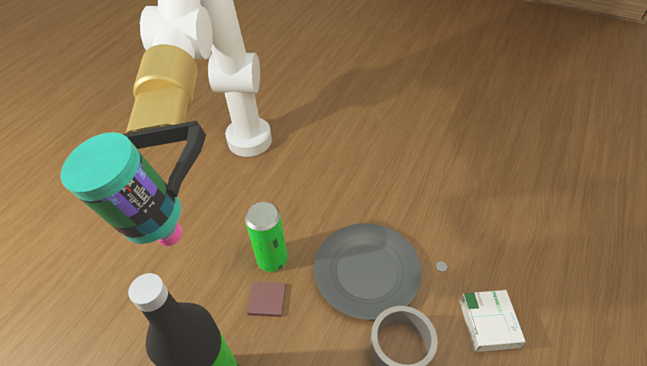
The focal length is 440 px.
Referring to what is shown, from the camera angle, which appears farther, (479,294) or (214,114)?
(214,114)

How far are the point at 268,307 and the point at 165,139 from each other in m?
0.322

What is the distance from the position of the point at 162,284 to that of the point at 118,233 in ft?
1.492

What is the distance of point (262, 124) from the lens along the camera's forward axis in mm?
923

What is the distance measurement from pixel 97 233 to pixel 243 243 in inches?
10.72

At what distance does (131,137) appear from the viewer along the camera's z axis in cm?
50.4

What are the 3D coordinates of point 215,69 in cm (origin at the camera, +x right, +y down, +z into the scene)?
(-18.9, -19.9, 77.0)

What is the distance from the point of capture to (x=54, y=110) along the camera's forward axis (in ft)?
3.358

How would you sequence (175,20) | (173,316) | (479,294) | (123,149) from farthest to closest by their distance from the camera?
1. (479,294)
2. (175,20)
3. (173,316)
4. (123,149)

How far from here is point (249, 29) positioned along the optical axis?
1.223 metres

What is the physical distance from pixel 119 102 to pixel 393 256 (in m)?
0.737

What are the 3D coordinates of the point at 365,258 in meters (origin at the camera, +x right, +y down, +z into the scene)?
(0.072, 0.128, 0.749)

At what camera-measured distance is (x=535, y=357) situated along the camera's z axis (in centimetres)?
64.1

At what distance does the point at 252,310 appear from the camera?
0.689 m

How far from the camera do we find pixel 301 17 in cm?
125.7

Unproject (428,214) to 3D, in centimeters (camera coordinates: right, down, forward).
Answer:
(19.3, 5.8, 80.8)

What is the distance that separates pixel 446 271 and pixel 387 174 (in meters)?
0.228

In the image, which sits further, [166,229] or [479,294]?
[479,294]

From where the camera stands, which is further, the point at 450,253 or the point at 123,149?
the point at 450,253

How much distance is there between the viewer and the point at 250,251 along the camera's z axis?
76.8 cm

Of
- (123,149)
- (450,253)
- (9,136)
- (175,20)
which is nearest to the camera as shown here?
(123,149)

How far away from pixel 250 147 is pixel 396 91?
1.245ft

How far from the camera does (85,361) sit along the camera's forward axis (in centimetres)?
65.5
